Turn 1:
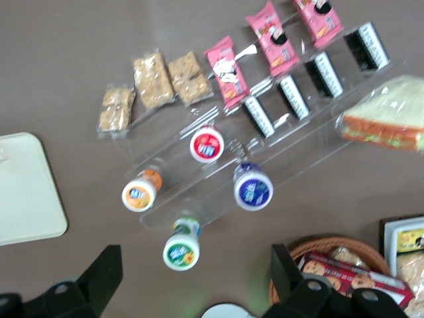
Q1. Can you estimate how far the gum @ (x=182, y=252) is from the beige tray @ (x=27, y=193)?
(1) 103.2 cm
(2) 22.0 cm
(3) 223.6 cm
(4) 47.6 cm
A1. (4) 47.6 cm

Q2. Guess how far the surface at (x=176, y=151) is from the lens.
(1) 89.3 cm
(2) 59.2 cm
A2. (2) 59.2 cm

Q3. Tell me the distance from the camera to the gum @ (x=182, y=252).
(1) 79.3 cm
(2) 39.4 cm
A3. (2) 39.4 cm

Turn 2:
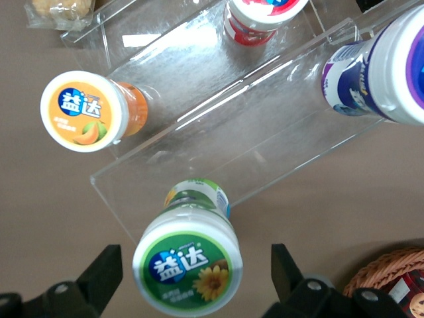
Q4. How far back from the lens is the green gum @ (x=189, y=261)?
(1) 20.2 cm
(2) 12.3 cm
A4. (2) 12.3 cm

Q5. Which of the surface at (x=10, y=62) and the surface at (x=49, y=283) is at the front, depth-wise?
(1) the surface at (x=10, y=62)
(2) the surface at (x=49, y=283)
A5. (1) the surface at (x=10, y=62)

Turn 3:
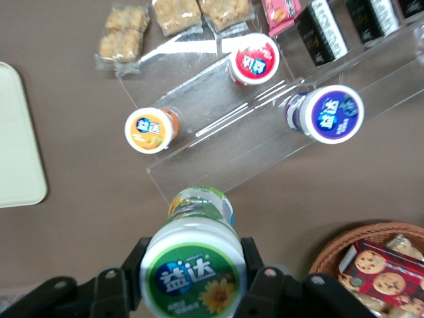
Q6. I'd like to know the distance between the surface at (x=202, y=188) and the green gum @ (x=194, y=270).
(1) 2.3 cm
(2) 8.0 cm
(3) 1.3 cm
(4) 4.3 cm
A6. (2) 8.0 cm

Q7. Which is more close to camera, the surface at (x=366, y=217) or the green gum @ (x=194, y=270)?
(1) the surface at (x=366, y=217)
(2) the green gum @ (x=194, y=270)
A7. (2) the green gum @ (x=194, y=270)

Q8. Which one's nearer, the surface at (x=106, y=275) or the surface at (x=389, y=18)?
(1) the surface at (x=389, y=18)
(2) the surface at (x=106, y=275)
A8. (2) the surface at (x=106, y=275)

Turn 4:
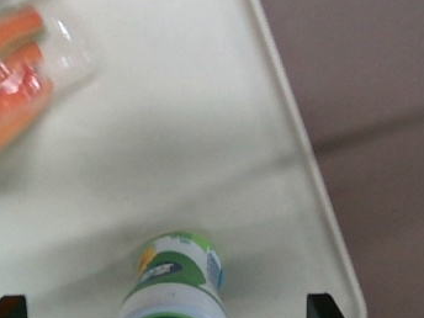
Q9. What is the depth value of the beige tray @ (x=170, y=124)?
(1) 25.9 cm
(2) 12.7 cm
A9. (1) 25.9 cm

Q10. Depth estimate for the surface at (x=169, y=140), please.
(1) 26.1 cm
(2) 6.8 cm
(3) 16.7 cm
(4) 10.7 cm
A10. (1) 26.1 cm

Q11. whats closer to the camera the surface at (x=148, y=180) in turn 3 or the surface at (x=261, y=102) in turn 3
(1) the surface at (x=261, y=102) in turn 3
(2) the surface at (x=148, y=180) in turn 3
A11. (1) the surface at (x=261, y=102) in turn 3

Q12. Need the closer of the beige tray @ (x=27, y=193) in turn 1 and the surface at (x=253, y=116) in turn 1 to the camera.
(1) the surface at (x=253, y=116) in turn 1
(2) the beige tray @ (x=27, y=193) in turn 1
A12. (1) the surface at (x=253, y=116) in turn 1

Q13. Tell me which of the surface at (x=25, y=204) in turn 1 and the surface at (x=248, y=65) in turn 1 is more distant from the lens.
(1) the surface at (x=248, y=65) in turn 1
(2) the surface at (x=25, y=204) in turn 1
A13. (2) the surface at (x=25, y=204) in turn 1

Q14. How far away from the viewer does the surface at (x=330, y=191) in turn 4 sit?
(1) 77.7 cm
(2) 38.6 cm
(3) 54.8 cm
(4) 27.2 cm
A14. (4) 27.2 cm

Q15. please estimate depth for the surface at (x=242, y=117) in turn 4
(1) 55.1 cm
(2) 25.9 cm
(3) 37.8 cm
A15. (2) 25.9 cm

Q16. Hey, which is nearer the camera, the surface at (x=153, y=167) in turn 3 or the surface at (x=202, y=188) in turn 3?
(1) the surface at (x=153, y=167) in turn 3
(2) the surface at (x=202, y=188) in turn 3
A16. (2) the surface at (x=202, y=188) in turn 3

